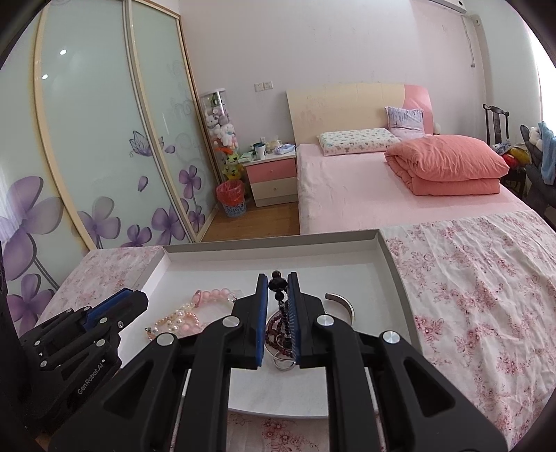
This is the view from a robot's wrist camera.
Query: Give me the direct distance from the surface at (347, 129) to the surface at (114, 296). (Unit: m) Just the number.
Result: 2.065
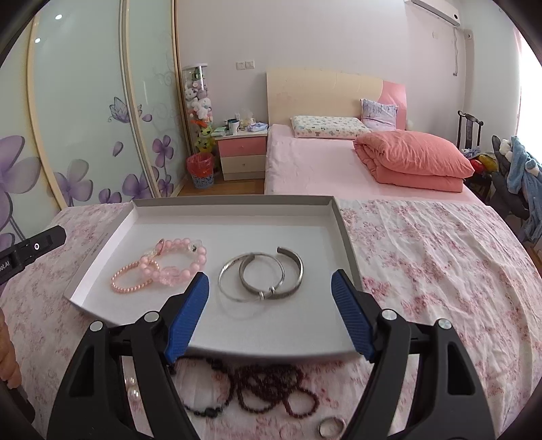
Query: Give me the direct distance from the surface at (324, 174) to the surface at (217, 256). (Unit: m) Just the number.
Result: 0.938
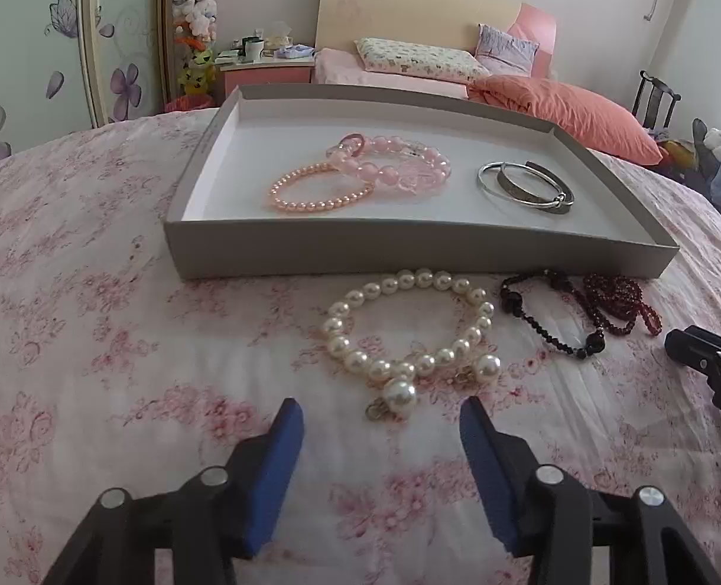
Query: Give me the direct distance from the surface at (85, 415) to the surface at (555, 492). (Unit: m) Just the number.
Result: 0.160
